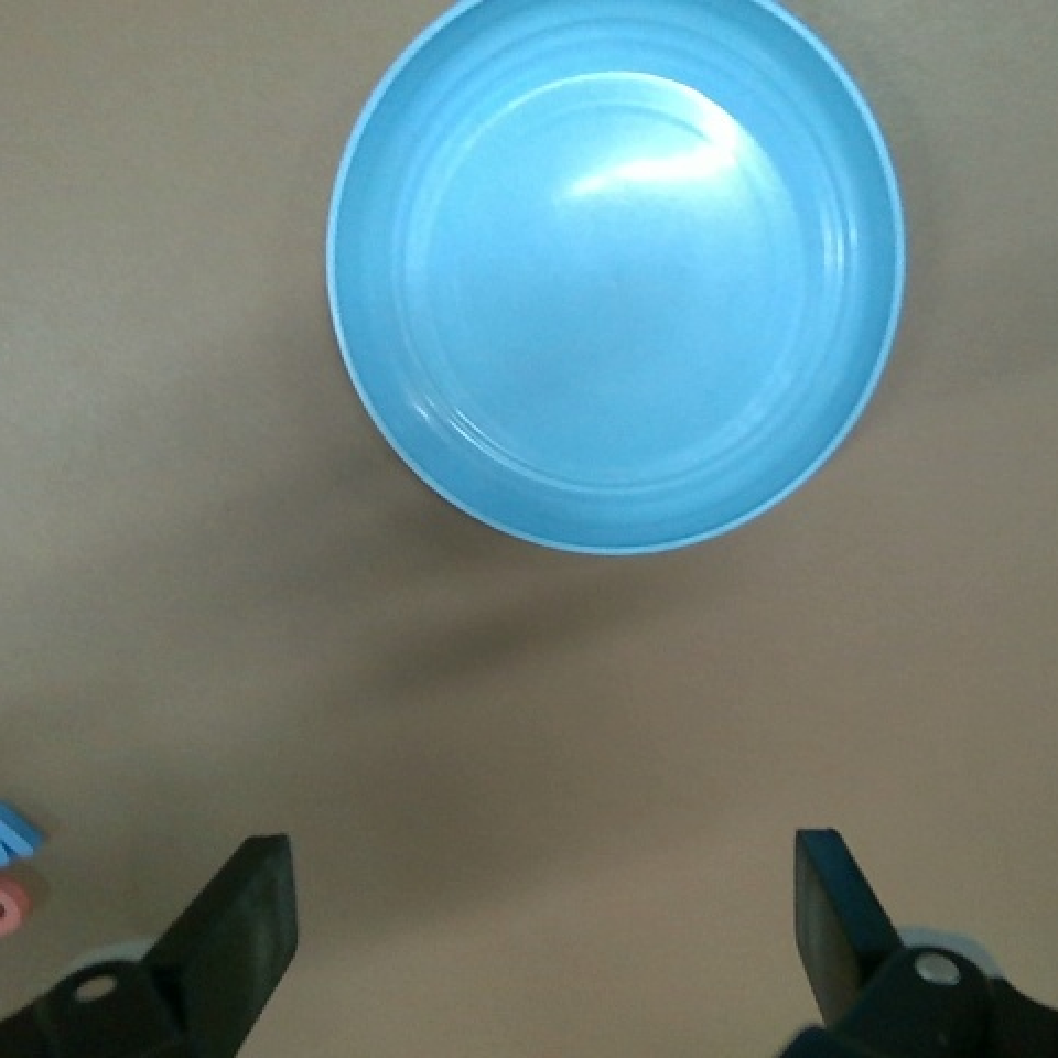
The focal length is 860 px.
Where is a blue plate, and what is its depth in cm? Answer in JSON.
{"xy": [616, 265], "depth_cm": 31.1}
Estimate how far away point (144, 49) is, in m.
0.29
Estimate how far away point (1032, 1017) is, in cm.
10.1
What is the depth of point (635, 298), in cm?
31.5
